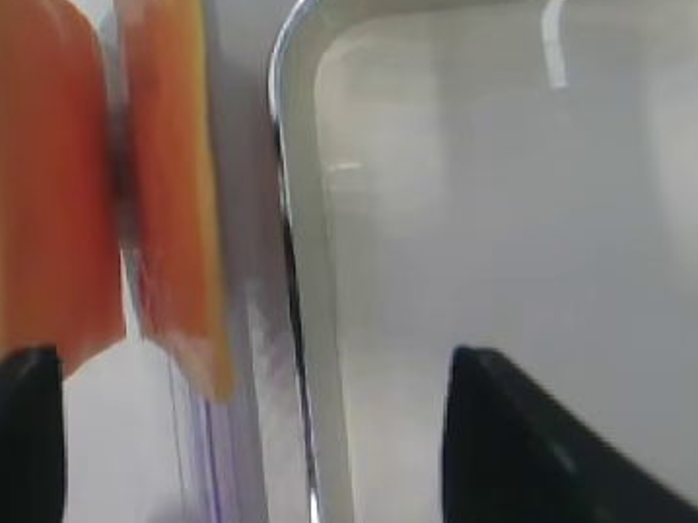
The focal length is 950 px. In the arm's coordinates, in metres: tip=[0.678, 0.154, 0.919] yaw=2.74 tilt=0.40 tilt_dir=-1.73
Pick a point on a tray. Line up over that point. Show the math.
Tray: pixel (302, 327)
Where the gripper would land: (294, 280)
Error right in the picture ~ 0.002 m
Error up in the picture ~ -0.013 m
Picture right, in the arm's axes = (cos(yaw), sin(yaw)) = (cos(2.74), sin(2.74)) = (-0.920, 0.391)
Picture up, in the arm's axes = (-sin(yaw), cos(yaw)) = (-0.391, -0.920)
Move = error right * picture right + error up * picture up = 0.002 * (-0.920, 0.391) + (-0.013) * (-0.391, -0.920) = (0.003, 0.013) m
Goal = tip + move = (0.678, 0.154) + (0.003, 0.013) = (0.681, 0.167) m
Length of the move = sqrt(0.003**2 + 0.013**2) = 0.013 m
Already lined up (within 0.02 m)? 0.013 < 0.02, so yes
